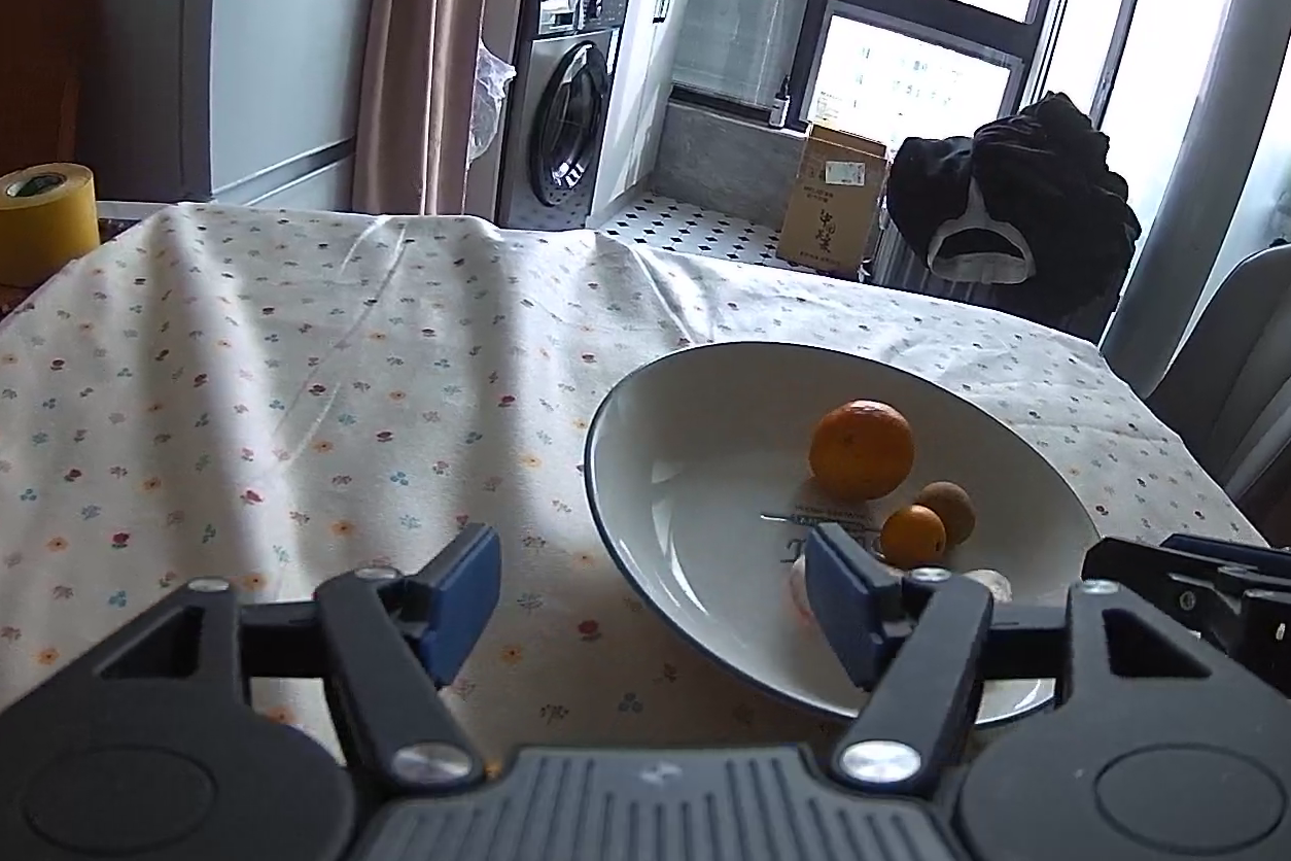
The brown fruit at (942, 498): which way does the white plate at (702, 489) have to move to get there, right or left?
Right
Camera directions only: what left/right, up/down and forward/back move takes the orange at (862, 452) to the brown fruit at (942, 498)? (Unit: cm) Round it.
3 centimetres to the right, 2 centimetres down, 2 centimetres back
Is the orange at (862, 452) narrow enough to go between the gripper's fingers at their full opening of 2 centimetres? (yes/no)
No
